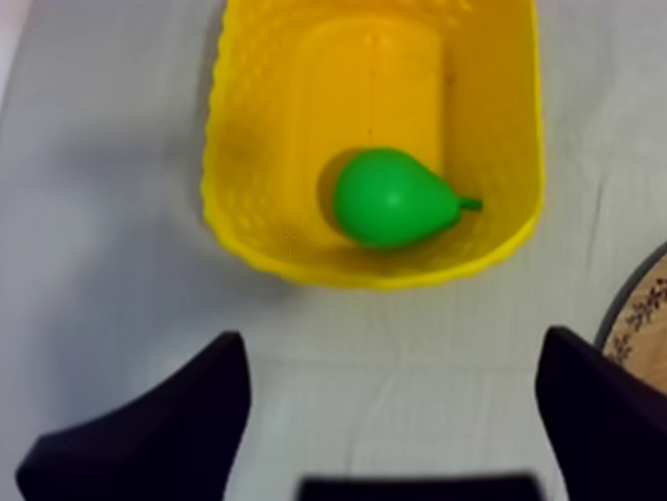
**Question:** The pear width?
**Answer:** Just about 7.7cm.

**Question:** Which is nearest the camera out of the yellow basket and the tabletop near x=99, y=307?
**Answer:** The nearer one is the yellow basket.

